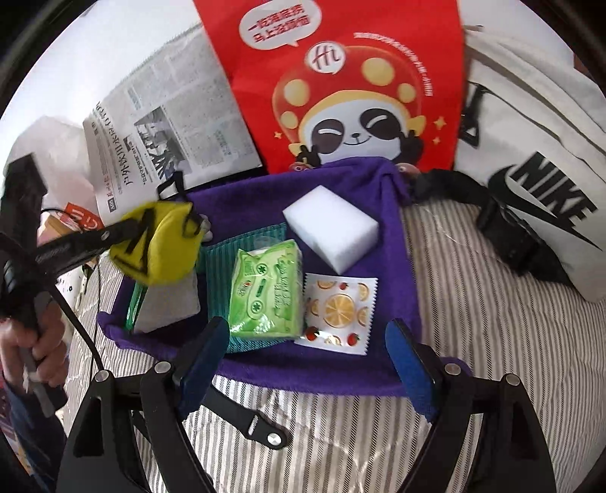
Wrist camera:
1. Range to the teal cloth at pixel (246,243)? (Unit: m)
0.226 m
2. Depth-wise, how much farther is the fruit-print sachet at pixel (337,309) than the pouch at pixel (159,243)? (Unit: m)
0.043 m
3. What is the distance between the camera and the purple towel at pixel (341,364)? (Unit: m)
0.161 m
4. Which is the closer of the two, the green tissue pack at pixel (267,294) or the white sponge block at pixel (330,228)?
The green tissue pack
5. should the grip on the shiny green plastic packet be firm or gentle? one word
gentle
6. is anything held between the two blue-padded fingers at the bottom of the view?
No, the blue-padded fingers are open with nothing between them.
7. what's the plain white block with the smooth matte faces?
a white sponge
